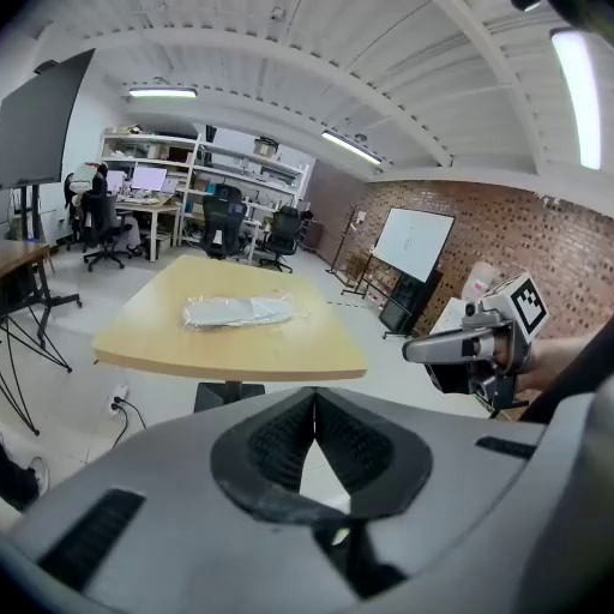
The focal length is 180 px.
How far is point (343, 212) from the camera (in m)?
4.604
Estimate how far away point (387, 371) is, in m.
1.600
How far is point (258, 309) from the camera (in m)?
0.438
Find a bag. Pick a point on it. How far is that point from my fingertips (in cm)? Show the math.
Where the fingertips would meet: pixel (323, 383), depth ~ 11.0 cm
Bag: pixel (236, 313), depth ~ 40.1 cm
Forward = object depth - fingertip depth = 40.1 - 11.0 = 29.1 cm
Right of the fingertips ~ -18.1 cm
Down from the fingertips ~ -2.3 cm
Straight-line distance = sqrt(forward**2 + right**2 + down**2) = sqrt(29.1**2 + (-18.1)**2 + (-2.3)**2) = 34.3 cm
